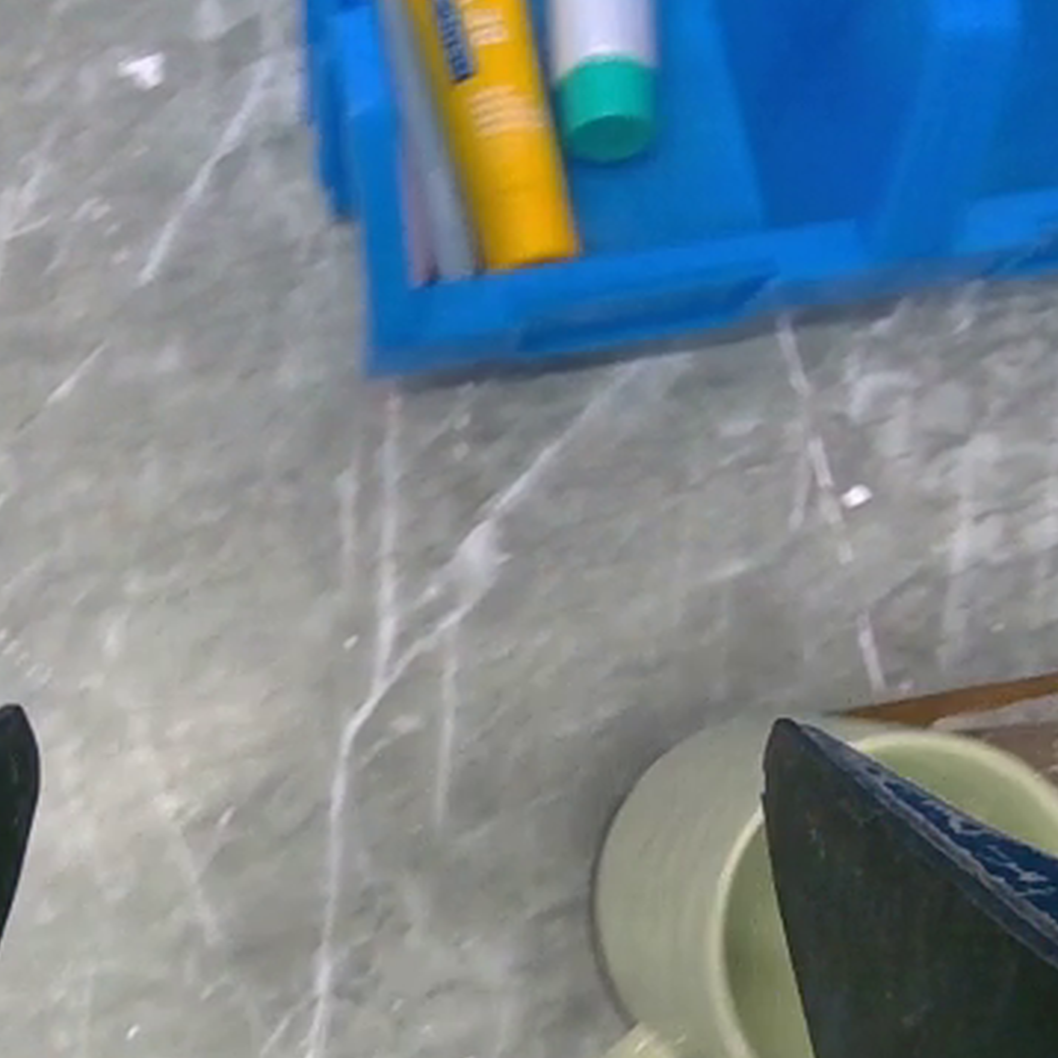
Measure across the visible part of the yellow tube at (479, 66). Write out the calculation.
Physical span ≈ 3.3 cm
Edges: (430, 77), (537, 54)
Apparent span = sqrt((537 - 430)^2 + (77 - 54)^2) = 109 px
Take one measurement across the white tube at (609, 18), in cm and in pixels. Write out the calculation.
Physical span ≈ 3.0 cm
Edges: (553, 21), (653, 17)
Apparent span = sqrt((653 - 553)^2 + (21 - 17)^2) = 100 px
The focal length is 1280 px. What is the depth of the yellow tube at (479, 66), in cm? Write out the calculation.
Distance = focal length * physical span / apparent span = 1280 * 3.3 / 109 = 38.8 cm
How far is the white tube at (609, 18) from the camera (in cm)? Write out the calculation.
Distance = focal length * physical span / apparent span = 1280 * 3.0 / 100 = 38.4 cm
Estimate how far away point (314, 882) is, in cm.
36.9
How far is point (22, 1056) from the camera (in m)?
0.355
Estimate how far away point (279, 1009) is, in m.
0.364
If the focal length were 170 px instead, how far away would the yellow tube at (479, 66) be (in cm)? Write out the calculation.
Distance = focal length * physical span / apparent span = 170 * 3.3 / 109 = 5.1 cm
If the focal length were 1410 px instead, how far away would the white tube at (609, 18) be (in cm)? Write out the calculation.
Distance = focal length * physical span / apparent span = 1410 * 3.0 / 100 = 42.3 cm
